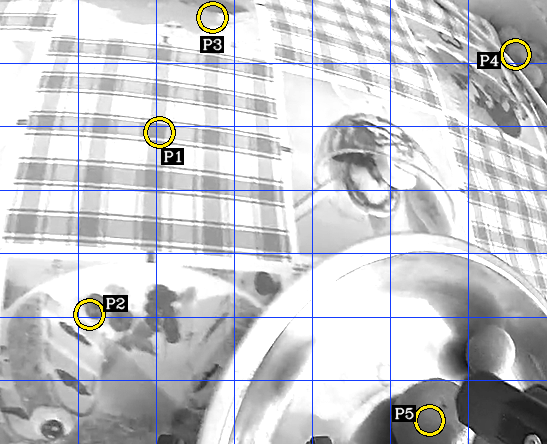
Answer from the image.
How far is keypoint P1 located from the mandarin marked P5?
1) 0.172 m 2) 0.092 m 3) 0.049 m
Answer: 1
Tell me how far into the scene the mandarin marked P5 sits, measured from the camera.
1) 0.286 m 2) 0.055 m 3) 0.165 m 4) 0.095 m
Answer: 3
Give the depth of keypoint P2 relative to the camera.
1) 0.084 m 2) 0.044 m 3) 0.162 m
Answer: 3
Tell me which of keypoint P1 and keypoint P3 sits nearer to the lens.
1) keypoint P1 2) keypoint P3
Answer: 1
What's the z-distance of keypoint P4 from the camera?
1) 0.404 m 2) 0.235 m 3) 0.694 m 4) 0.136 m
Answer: 1
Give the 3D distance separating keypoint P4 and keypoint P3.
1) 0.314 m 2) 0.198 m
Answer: 1
